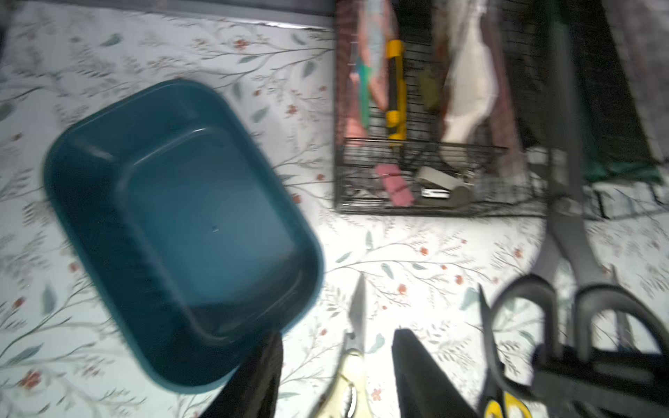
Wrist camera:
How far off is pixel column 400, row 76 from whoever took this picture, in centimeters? 29.9 centimeters
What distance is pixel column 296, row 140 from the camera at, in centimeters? 29.9 centimeters
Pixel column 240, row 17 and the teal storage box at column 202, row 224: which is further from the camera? pixel column 240, row 17
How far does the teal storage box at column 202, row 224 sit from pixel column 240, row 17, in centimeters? 27.3 centimeters
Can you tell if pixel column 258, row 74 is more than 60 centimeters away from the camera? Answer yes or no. no
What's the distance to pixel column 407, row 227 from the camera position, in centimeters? 29.8 centimeters
